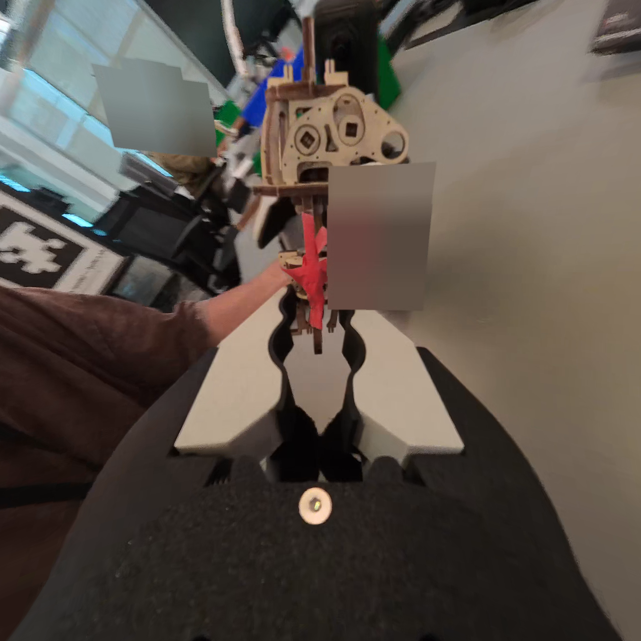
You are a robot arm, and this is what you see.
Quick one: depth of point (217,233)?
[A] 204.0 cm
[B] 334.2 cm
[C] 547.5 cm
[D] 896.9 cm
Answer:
[A]
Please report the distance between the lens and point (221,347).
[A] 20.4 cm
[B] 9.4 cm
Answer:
[B]
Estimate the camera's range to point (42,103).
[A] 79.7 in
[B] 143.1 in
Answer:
[B]
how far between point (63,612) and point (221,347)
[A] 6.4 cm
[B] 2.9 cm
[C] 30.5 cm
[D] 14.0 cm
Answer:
[A]
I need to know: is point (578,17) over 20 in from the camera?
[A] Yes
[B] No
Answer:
[B]
